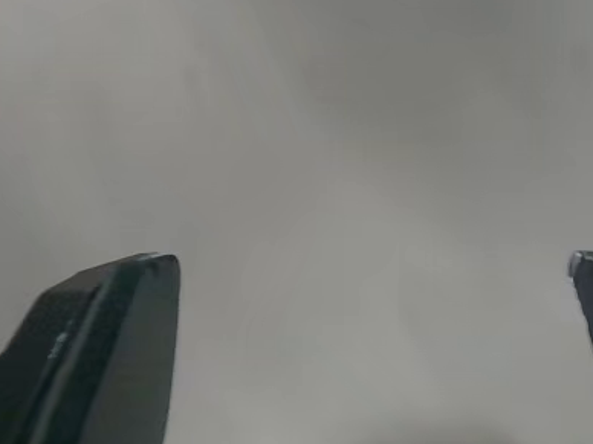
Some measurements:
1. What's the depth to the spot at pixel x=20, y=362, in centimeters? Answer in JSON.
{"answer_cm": 6.3}
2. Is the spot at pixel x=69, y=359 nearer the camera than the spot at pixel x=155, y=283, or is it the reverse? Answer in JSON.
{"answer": "spot at pixel x=69, y=359"}
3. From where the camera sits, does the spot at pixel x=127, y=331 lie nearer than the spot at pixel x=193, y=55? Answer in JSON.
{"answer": true}
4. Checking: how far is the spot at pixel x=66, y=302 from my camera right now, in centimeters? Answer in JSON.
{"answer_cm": 7.2}
